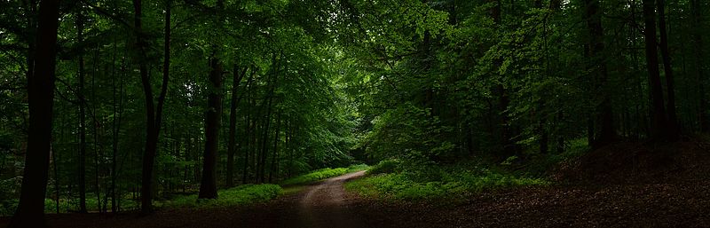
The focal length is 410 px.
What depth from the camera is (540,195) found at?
10484mm

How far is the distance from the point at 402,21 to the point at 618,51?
619 cm

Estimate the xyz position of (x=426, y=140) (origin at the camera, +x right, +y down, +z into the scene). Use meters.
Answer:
(3.19, 1.19, 18.31)

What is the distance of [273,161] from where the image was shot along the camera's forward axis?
32031mm

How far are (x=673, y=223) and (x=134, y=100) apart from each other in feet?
57.8

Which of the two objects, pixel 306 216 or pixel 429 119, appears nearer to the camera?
pixel 306 216

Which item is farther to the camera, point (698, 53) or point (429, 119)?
point (429, 119)

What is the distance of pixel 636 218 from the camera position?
273 inches

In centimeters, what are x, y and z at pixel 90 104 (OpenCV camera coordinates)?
(-1026, -38, 1596)

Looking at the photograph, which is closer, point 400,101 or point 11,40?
point 11,40

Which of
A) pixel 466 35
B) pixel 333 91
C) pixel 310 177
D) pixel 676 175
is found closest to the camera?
pixel 676 175

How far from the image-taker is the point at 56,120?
19.2m

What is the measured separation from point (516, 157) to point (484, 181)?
3770 mm

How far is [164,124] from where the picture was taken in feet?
69.6

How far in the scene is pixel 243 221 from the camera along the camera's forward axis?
11695mm

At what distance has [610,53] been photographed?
11.9 meters

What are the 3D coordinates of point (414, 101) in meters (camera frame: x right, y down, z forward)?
(3.08, -0.65, 21.41)

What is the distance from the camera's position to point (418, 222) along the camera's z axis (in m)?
10.2

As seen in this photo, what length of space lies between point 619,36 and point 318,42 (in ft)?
31.2

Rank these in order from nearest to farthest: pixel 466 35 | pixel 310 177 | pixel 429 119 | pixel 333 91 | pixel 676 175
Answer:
1. pixel 676 175
2. pixel 466 35
3. pixel 429 119
4. pixel 333 91
5. pixel 310 177

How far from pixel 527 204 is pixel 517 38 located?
616cm

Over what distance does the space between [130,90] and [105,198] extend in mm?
3897

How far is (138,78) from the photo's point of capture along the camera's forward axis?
597 inches
